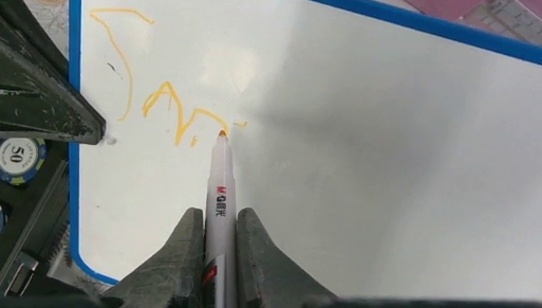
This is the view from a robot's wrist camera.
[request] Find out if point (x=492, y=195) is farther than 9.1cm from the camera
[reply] Yes
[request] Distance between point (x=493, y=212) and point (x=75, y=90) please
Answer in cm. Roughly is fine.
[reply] About 20cm
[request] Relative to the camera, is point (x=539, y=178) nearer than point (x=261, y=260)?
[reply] No
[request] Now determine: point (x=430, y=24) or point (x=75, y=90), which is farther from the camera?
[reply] Point (x=75, y=90)
